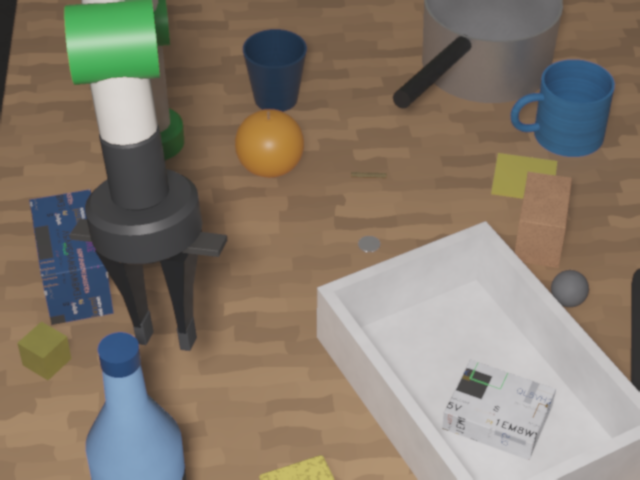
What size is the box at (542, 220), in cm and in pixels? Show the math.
True span ≈ 9.8 cm
Opposite edges: (536, 263), (550, 175)
Span in pixels = sqrt((550 - 536)^2 + (263 - 175)^2) = 89 px
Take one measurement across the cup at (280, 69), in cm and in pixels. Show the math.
True span ≈ 6.7 cm
Opposite edges: (246, 66), (302, 72)
Span in pixels = sqrt((302 - 246)^2 + (72 - 66)^2) = 56 px
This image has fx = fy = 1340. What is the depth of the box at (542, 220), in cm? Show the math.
Depth = focal length * true span / span in pixels = 1340 * 9.8 / 89 = 147.6 cm
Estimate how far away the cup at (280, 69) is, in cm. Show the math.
Depth = focal length * true span / span in pixels = 1340 * 6.7 / 56 = 160.3 cm
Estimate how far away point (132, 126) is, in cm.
93.0
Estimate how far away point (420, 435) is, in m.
1.22
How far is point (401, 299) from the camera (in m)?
1.40
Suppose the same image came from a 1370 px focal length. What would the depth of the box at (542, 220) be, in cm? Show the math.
Depth = focal length * true span / span in pixels = 1370 * 9.8 / 89 = 150.9 cm
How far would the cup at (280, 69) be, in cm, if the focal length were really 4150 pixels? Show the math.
Depth = focal length * true span / span in pixels = 4150 * 6.7 / 56 = 496.5 cm
